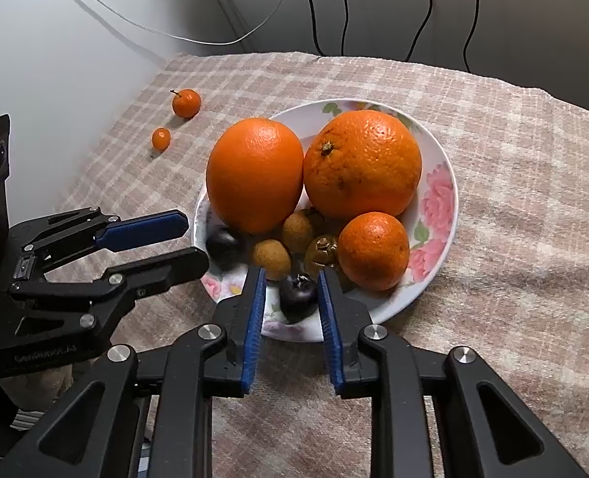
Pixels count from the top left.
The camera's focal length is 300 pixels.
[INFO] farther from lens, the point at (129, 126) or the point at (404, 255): the point at (129, 126)
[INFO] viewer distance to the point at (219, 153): 0.172m
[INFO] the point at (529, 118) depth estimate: 0.178m
